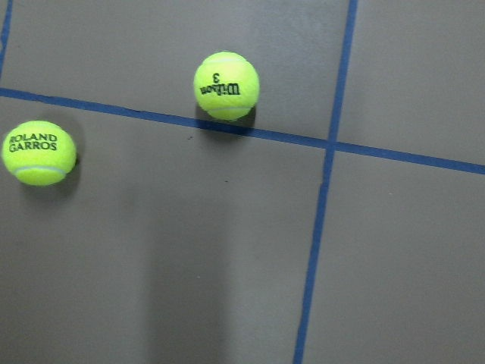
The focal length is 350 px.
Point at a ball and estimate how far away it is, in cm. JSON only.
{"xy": [226, 80], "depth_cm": 33.7}
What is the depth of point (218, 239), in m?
0.396
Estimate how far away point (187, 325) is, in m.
0.394
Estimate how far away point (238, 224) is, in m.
0.396
